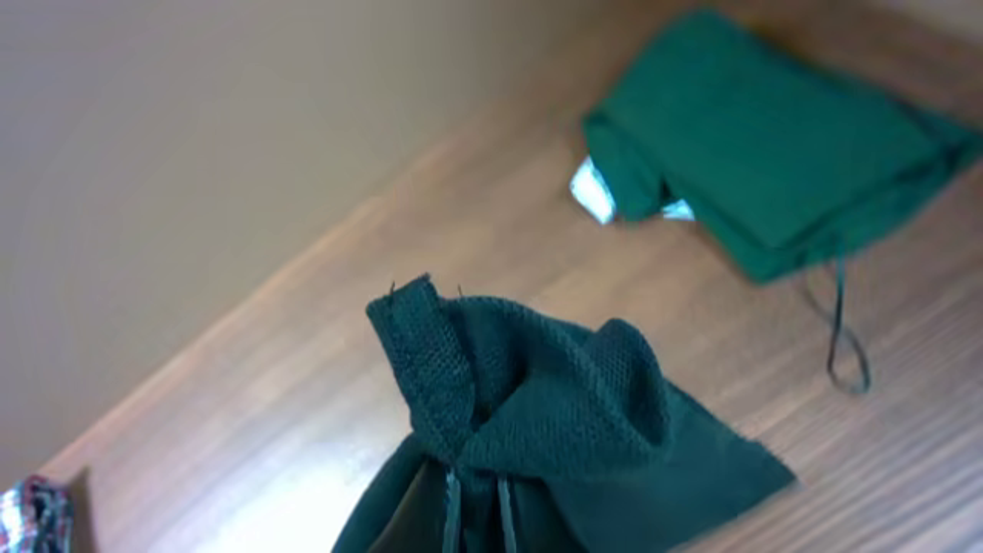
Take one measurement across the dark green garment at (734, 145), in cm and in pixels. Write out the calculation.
Physical size: about 27.9 cm
Edges: (613, 90), (900, 222)
Size in pixels = sqrt((900 - 613)^2 + (222 - 90)^2) = 316 px
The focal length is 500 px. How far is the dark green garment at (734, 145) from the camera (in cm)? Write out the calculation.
Distance from the camera = focal length * physical size / size in pixels = 500 * 27.9 / 316 = 44.1 cm
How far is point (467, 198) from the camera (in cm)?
62.0
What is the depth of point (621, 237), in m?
0.51
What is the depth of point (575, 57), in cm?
64.1
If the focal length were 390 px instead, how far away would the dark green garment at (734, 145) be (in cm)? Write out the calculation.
Distance from the camera = focal length * physical size / size in pixels = 390 * 27.9 / 316 = 34.4 cm
